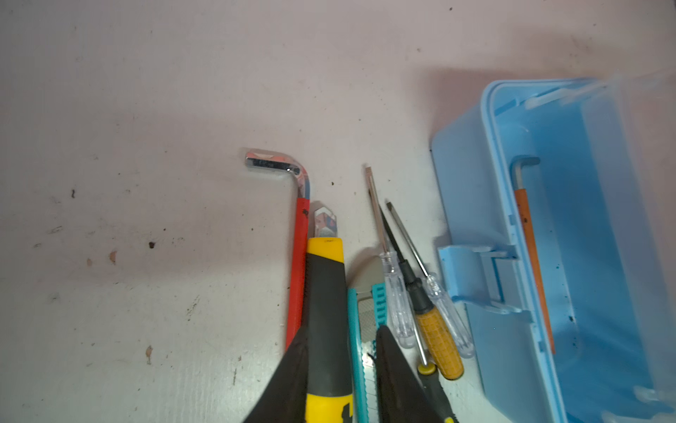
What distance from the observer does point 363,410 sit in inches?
7.10

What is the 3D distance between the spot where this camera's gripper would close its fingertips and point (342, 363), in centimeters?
9.8

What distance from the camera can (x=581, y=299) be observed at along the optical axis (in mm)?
257

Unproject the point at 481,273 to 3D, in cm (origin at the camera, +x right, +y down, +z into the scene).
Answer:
(11.3, 4.9, 19.0)

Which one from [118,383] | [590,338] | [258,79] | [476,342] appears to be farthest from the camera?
[590,338]

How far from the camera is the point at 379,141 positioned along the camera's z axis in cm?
22.1

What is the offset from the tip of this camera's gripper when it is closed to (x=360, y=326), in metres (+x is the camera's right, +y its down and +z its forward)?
(0.016, 0.035, 0.089)

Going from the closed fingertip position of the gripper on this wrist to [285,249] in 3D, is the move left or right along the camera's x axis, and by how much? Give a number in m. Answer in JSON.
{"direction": "left", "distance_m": 0.043}

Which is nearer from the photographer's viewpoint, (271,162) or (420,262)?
(271,162)

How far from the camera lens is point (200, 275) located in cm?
16.8

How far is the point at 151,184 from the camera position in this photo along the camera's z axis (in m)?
0.166

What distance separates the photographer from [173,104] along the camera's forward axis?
17.5cm

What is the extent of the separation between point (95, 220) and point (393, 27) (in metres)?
0.294

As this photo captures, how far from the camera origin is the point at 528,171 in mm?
267

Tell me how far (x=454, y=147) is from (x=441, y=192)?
4.5 cm

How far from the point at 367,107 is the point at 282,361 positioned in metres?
0.203

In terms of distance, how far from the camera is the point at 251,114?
191 mm

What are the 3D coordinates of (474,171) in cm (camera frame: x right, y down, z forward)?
(10.5, -2.7, 18.5)

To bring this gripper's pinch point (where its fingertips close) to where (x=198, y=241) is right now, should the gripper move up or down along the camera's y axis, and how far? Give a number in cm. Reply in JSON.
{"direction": "up", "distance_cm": 2.8}

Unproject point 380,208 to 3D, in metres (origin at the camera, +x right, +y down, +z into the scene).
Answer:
(0.035, 0.000, 0.211)

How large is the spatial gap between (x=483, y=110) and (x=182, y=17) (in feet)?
0.780

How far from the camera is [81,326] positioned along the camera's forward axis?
0.482 feet

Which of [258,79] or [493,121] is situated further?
[258,79]

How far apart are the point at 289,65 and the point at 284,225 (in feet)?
0.424

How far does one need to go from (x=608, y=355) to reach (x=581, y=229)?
11.9 centimetres

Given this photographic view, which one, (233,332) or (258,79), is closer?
(233,332)

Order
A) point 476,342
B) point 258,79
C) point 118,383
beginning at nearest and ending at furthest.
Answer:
point 118,383 → point 258,79 → point 476,342
